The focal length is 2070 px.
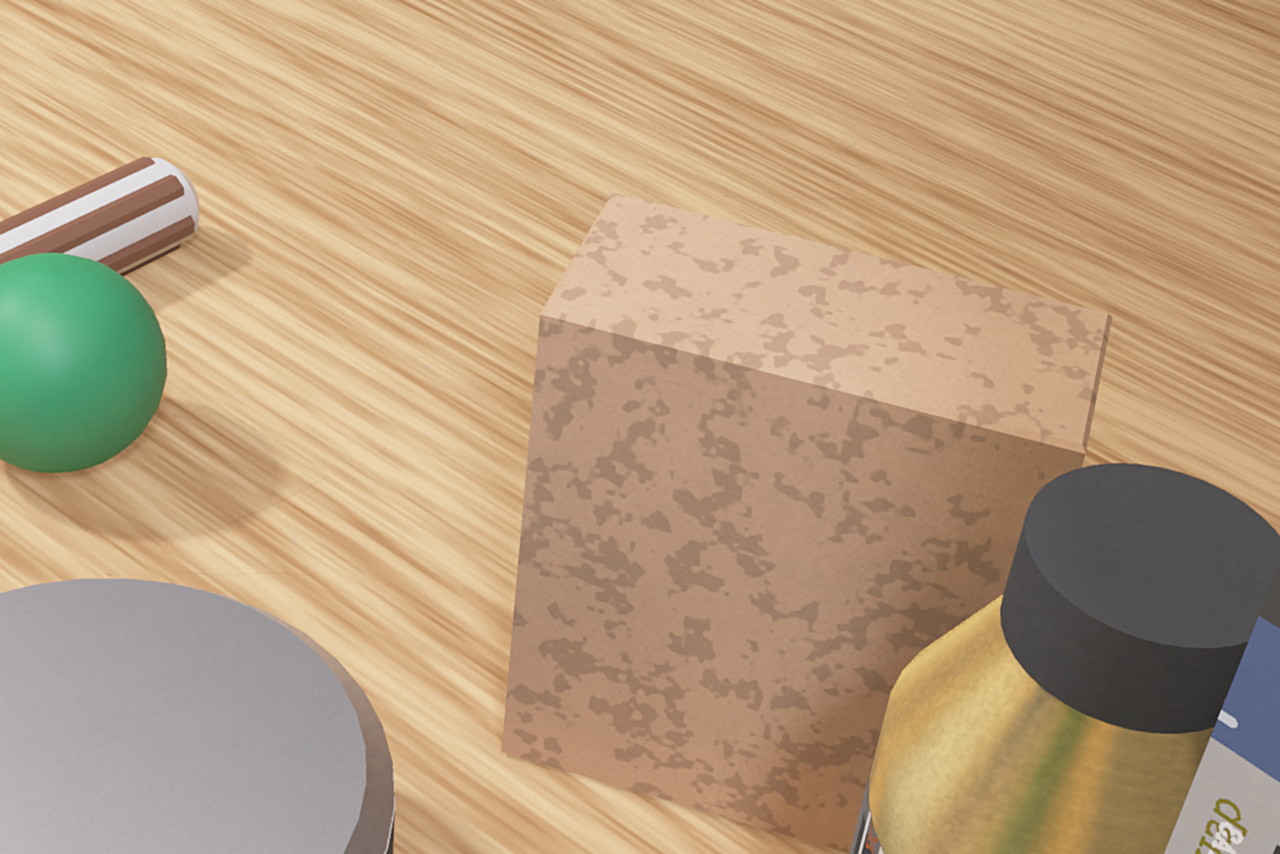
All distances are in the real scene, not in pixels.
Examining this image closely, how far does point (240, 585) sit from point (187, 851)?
9.5 centimetres

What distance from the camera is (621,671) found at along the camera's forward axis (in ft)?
1.048

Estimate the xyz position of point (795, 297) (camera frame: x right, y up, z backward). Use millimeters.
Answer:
(22, 18, -292)

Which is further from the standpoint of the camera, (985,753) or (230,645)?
(230,645)

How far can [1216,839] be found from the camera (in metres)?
0.177

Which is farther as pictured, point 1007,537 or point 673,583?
point 673,583

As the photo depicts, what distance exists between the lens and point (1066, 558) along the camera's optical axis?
0.223 meters

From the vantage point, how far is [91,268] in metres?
0.368

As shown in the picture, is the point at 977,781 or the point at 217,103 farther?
the point at 217,103

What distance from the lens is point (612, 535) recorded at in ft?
0.996

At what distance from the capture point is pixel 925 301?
0.294 m

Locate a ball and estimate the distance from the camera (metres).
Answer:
(74,363), 0.357 metres

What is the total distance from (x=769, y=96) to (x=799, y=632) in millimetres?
244

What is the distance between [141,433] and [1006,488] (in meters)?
0.172

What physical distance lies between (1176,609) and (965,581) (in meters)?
0.072

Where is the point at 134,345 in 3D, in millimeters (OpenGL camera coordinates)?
(-89, 14, -365)

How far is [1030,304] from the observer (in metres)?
0.296

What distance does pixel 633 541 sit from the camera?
303mm
